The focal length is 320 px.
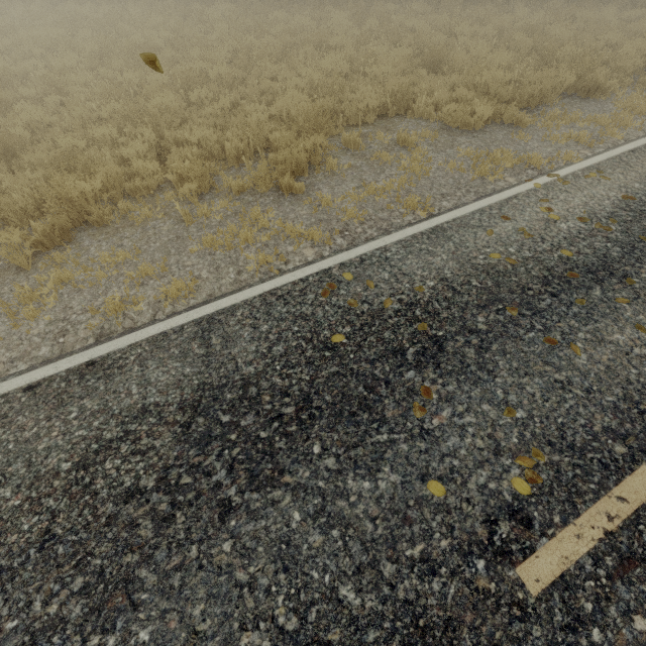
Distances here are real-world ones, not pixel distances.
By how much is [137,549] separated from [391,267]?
3.82 m

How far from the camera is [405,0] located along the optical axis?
43.7ft

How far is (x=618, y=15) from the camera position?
37.5 feet

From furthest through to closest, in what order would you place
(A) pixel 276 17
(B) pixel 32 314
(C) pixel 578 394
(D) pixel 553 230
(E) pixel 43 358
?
(A) pixel 276 17
(D) pixel 553 230
(B) pixel 32 314
(E) pixel 43 358
(C) pixel 578 394

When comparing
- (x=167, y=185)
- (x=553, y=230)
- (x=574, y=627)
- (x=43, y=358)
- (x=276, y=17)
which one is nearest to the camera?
(x=574, y=627)

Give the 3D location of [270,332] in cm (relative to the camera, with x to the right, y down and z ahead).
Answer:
(-60, 11, 367)

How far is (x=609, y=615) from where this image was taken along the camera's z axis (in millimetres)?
2174

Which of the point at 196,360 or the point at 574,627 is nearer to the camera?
the point at 574,627

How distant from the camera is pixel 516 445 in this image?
283 cm

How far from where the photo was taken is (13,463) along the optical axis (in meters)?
2.87

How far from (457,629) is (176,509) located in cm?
219

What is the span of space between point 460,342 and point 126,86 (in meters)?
10.3

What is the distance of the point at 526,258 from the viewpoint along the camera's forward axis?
14.0 ft

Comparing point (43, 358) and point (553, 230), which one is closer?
point (43, 358)

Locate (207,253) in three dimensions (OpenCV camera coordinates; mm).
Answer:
(-1708, -1022, 4773)

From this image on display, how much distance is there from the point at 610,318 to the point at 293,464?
381cm

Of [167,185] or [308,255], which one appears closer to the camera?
[308,255]

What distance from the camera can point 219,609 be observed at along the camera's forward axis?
2.23m

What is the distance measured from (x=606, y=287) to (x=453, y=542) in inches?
140

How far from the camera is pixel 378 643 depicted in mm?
2107

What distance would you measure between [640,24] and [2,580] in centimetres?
1815

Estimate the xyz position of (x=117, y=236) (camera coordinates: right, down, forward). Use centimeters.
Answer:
(-321, -135, 504)

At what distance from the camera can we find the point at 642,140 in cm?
625
